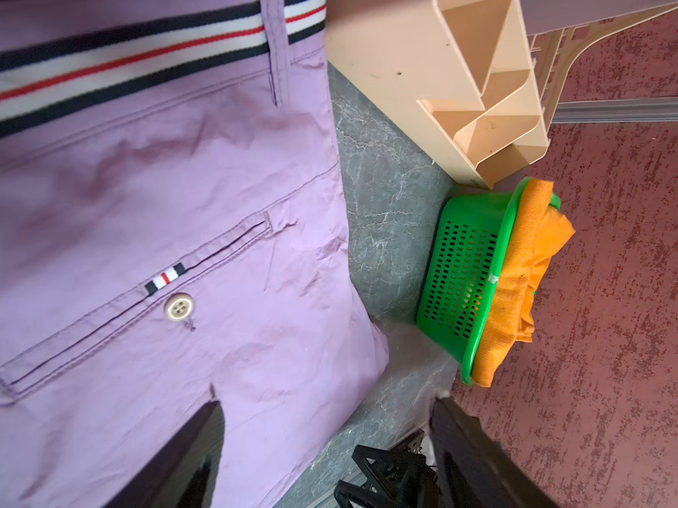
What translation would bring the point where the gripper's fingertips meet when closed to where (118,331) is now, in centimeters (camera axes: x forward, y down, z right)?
(4.0, -1.4, -10.4)

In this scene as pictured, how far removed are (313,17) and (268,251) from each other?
12.7 centimetres

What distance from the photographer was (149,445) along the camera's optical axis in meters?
0.17

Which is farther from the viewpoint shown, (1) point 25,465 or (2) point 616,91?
(2) point 616,91

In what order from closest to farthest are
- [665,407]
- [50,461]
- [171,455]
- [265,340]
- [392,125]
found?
[171,455]
[50,461]
[265,340]
[392,125]
[665,407]

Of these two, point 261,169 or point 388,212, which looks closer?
point 261,169

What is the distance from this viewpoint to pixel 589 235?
2.178 feet

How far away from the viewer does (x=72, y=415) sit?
12.9cm

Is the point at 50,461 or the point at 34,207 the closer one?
the point at 34,207

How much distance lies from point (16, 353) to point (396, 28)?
0.724ft

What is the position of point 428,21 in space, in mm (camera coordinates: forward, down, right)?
(138, -105, 43)

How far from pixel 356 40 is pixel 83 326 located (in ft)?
0.66

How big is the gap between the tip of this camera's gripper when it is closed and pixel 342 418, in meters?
0.28

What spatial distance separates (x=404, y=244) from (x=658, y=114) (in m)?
0.68

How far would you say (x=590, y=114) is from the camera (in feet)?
2.22

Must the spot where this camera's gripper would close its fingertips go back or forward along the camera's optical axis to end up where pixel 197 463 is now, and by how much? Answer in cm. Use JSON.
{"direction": "back", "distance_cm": 2.0}

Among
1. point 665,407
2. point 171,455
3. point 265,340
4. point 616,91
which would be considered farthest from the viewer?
point 616,91

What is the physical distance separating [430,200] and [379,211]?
115 millimetres

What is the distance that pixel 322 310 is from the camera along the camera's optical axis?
0.24 meters

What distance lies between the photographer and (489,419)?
73.4cm

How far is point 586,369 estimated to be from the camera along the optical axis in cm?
63.7

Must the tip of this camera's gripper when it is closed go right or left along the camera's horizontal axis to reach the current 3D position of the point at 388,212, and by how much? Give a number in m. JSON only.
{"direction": "right", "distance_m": 0.058}

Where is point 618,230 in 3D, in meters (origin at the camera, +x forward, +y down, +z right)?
(0.635, -0.048, 0.602)

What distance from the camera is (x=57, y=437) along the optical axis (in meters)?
0.13

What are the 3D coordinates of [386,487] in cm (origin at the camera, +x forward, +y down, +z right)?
(28.8, 21.9, 4.7)

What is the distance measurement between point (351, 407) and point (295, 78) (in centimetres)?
33.9

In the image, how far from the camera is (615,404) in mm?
603
